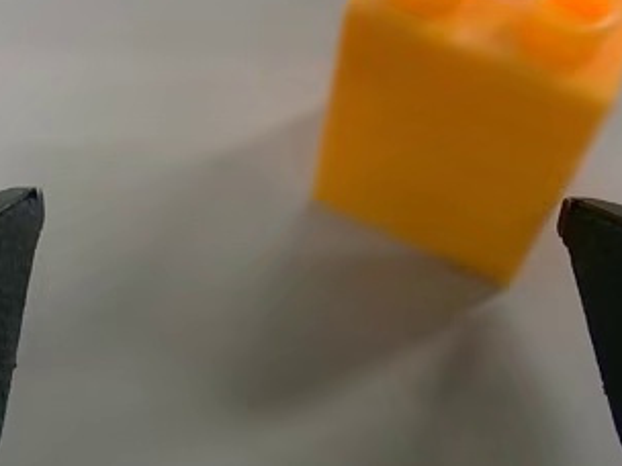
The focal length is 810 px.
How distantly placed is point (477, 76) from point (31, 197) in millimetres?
56

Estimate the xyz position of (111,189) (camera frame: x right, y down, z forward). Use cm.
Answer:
(-3.0, -0.7, 12.0)

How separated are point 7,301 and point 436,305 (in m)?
0.057

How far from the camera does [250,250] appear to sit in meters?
0.116

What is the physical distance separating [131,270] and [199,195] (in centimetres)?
1.6

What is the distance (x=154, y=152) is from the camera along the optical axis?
125 mm

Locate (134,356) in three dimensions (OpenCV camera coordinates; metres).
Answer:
(-0.023, 0.016, 0.104)

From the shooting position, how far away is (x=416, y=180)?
4.34 inches

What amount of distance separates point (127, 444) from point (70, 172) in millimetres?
45

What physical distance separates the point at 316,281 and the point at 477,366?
0.024m

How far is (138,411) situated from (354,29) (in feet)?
0.175

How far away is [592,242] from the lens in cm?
10.4

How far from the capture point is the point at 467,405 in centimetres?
10.4

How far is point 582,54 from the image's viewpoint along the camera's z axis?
3.49 inches

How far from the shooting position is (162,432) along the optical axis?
3.86 inches

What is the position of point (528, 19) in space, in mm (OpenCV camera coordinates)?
(24, -24, 91)

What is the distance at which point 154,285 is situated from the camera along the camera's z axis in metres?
0.111

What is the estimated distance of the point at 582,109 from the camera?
0.292ft
